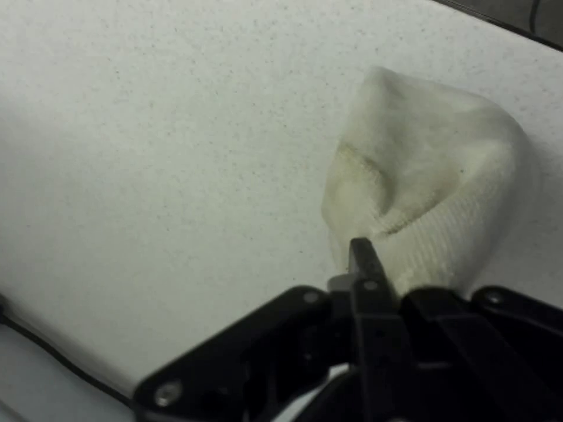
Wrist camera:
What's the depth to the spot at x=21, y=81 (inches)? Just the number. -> 19.5
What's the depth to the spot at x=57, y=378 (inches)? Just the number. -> 24.0
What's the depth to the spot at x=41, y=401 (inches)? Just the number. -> 22.9
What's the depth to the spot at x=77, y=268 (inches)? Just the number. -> 22.4
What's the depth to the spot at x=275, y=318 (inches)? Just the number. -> 4.4
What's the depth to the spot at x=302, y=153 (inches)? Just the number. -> 15.6
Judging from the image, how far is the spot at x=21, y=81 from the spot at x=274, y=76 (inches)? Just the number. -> 12.3
